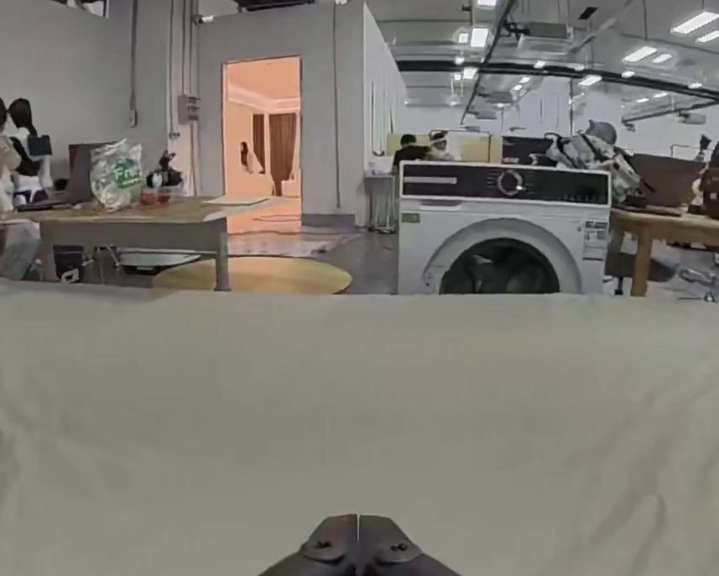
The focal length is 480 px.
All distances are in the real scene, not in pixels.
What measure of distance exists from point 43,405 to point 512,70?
7.963 meters

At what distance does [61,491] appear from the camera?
33.1cm

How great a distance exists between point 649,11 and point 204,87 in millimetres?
7283

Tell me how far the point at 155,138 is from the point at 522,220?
565.0cm

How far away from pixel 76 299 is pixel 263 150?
6.131m

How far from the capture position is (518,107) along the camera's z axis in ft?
23.246

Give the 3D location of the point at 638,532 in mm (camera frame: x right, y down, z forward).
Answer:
(210, 181, 287)

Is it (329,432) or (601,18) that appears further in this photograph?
(601,18)

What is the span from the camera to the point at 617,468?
1.218 feet

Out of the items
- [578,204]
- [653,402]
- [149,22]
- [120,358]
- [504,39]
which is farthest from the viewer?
[504,39]

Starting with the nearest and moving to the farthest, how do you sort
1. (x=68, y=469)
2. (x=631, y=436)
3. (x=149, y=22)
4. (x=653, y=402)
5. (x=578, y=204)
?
1. (x=68, y=469)
2. (x=631, y=436)
3. (x=653, y=402)
4. (x=578, y=204)
5. (x=149, y=22)

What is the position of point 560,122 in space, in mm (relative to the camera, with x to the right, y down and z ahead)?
(3251, -2711, 7037)

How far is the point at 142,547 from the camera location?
28.3cm

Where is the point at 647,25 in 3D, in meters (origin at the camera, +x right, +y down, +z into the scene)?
(4.856, -4.506, 6.390)

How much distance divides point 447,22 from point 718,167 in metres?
7.283

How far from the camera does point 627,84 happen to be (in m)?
6.609

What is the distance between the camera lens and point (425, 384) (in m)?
0.558

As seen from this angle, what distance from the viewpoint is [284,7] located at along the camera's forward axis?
5.685 metres

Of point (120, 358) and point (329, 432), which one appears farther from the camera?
point (120, 358)

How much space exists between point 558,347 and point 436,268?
2.165 ft

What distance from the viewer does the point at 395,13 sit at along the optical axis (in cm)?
720.1

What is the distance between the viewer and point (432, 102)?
7.340 meters

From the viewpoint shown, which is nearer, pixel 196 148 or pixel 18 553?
pixel 18 553
